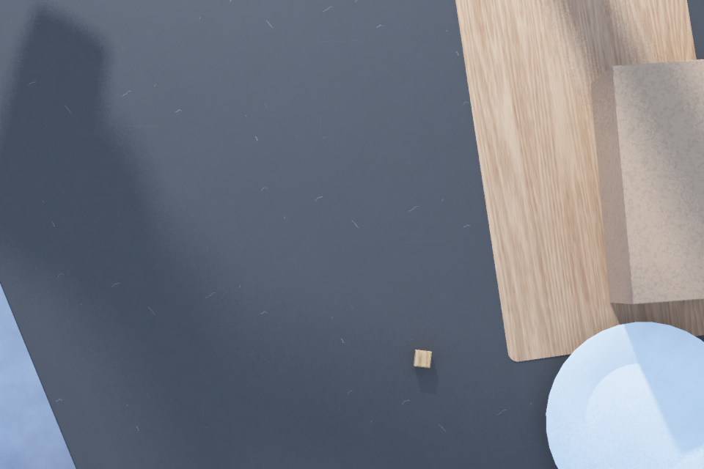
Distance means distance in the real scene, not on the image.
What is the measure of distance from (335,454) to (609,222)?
1.318 ft

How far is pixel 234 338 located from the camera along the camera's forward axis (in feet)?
3.572

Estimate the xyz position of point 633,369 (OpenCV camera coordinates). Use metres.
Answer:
(0.317, 0.152, 1.083)

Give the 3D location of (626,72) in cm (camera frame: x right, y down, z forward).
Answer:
(28.9, -17.1, 101.0)

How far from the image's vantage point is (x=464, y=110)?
1102 millimetres

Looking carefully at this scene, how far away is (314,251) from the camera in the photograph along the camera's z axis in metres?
1.094

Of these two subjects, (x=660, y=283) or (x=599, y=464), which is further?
(x=599, y=464)

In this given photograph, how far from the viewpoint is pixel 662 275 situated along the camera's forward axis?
1.000m

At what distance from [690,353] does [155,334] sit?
602mm

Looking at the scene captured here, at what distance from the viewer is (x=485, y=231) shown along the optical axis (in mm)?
1095

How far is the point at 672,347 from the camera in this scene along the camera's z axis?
1076 millimetres

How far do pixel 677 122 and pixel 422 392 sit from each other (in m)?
0.403

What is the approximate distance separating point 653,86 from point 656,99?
14 millimetres

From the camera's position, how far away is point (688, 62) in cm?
101.1

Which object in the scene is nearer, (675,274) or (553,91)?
(675,274)

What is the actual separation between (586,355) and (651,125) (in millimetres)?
264

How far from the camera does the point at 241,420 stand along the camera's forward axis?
1.084m

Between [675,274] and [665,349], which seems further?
[665,349]

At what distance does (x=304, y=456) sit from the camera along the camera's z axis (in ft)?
3.551

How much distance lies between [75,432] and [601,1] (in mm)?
775

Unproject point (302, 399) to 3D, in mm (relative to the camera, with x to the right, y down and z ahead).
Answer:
(-56, 187, 1086)
